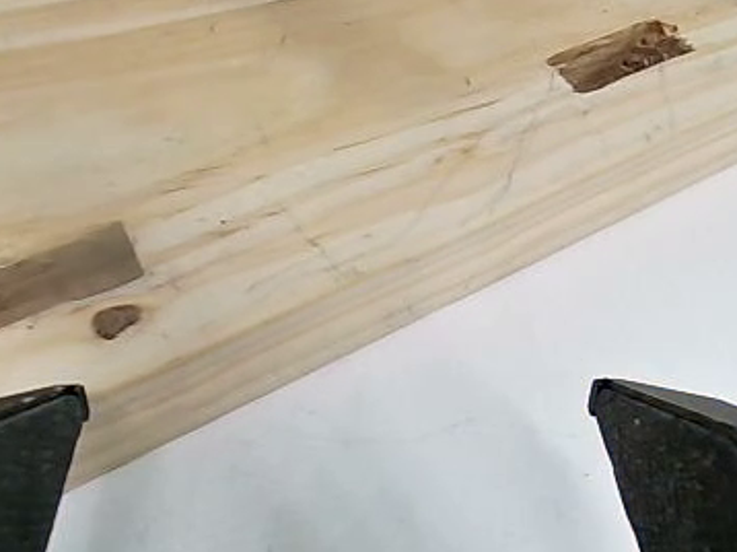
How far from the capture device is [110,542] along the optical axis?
0.117m

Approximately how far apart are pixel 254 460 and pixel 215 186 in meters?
0.061

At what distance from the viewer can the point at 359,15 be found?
182mm

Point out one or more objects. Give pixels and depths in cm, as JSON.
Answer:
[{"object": "board", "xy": [235, 176], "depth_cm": 14.5}]

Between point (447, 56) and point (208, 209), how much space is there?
77mm

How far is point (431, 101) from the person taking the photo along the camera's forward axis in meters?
0.163

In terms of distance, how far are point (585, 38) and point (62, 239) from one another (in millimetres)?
143

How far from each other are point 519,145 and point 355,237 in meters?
0.049

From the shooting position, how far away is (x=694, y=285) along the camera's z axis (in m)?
0.170

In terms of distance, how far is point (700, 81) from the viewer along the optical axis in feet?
0.583

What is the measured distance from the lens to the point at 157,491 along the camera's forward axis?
12.4 centimetres

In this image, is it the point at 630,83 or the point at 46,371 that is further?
the point at 630,83

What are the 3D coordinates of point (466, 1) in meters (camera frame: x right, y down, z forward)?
(0.026, -0.074, 0.190)

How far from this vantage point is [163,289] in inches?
4.95

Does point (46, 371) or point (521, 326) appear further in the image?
point (521, 326)

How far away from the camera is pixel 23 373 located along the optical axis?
0.108 metres

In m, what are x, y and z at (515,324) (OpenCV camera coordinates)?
(0.037, 0.012, 0.159)
